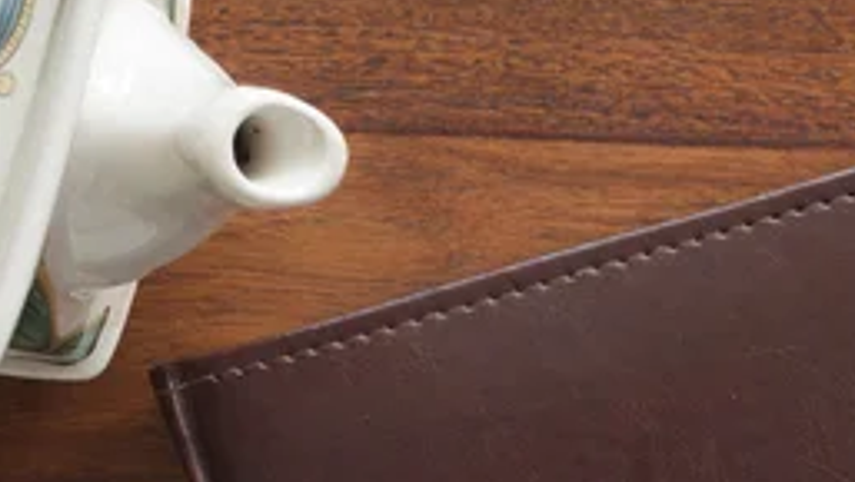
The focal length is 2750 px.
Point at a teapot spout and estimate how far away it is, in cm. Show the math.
Location: (174, 154)
Edges: (54, 221), (291, 98)
Apparent size = sqrt((291 - 54)^2 + (221 - 98)^2) = 267 px
True size: about 4.1 cm
Depth = focal length * true size / apparent size = 2750 * 4.1 / 267 = 42.2 cm
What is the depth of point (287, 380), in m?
0.467
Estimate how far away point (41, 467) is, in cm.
50.8
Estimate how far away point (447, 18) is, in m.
0.510
